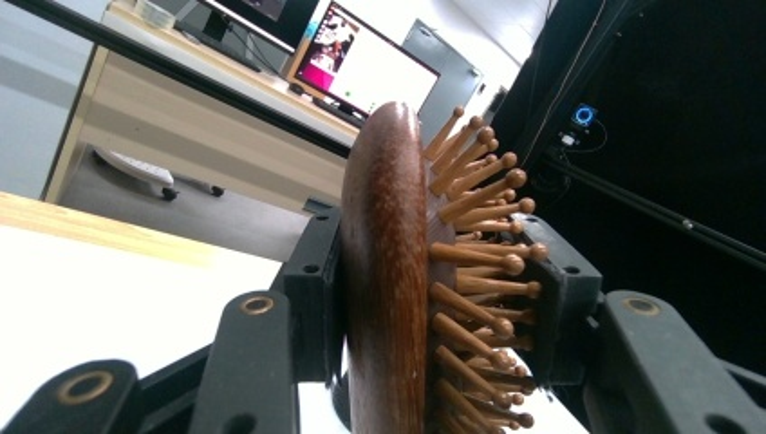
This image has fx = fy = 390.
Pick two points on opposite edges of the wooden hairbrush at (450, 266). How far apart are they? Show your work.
Real size ≈ 3.9 cm
Edge pixels: (345, 269), (525, 265)
Apparent size = √((525 - 345)² + (269 - 265)²) = 180 px
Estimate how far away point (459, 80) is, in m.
5.203
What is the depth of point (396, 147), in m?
0.082
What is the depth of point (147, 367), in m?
0.290
